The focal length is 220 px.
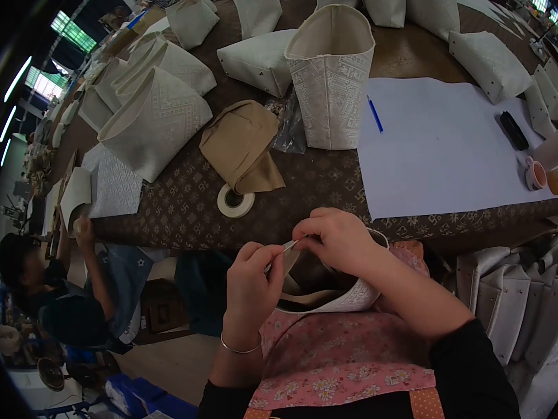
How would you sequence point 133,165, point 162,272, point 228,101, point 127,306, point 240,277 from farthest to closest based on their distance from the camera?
point 162,272
point 127,306
point 228,101
point 133,165
point 240,277

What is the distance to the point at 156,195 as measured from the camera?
492 mm

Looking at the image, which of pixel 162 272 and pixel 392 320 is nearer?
pixel 392 320

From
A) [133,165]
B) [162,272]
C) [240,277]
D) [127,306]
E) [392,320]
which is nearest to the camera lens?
[240,277]

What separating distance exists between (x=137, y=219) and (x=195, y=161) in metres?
0.240

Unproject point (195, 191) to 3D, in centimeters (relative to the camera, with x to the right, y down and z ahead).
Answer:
(-18.9, -4.0, 45.5)

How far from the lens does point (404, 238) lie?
1.140 ft

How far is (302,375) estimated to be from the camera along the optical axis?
0.231 meters

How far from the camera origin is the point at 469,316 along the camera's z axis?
186mm

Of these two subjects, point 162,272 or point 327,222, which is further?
point 162,272

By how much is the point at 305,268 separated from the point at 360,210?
0.148 metres

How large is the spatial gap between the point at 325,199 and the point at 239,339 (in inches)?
10.62

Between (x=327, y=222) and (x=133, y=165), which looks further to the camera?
(x=133, y=165)

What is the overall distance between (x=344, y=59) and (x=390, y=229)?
28.0 cm

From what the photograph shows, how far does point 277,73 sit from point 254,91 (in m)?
0.128

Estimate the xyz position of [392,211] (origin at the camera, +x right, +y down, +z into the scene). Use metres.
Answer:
(0.196, 0.003, 0.335)

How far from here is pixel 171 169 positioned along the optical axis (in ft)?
1.627

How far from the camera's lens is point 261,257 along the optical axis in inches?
10.59

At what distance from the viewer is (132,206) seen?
0.510 m

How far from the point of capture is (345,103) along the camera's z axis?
276 mm

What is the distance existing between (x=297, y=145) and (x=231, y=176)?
0.455 feet

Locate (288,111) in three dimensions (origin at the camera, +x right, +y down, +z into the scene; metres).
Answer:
(0.016, -0.201, 0.410)

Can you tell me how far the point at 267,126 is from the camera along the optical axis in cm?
36.2
